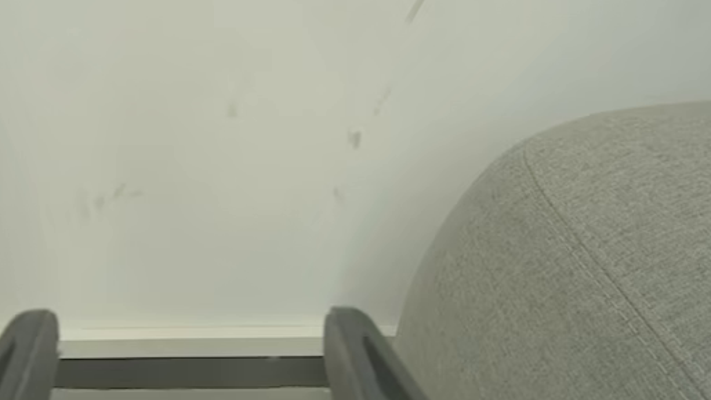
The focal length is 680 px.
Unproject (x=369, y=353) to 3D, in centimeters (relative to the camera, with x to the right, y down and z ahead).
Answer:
(0.2, 2.2, 9.9)

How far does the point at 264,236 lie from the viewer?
53.2cm

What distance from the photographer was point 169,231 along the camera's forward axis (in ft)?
1.704

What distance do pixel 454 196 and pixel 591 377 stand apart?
295mm

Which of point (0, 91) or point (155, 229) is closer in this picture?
point (0, 91)

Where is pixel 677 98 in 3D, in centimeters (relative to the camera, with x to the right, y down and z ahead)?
(21.9, -6.7, 52.9)

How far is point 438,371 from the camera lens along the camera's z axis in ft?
1.148

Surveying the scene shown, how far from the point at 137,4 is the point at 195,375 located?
322 mm

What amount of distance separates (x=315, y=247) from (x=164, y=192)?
128 millimetres

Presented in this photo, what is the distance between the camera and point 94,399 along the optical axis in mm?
574

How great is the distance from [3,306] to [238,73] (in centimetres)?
28.7

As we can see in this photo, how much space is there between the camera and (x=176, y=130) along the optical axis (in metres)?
0.482

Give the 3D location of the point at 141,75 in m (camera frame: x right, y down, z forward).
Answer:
(-0.147, -0.088, 0.461)

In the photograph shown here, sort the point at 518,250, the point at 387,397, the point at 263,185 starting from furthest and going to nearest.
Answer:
the point at 263,185 → the point at 518,250 → the point at 387,397

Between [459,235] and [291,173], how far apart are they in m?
0.181

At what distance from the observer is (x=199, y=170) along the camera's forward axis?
0.499 m

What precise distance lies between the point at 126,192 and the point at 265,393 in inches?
9.12

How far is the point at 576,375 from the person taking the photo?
25.9cm

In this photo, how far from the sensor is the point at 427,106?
0.504 metres

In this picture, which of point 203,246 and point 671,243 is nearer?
point 671,243

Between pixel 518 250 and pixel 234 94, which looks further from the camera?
pixel 234 94

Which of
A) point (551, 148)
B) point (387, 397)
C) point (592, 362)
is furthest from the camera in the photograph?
point (551, 148)

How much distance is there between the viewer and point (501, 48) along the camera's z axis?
494mm
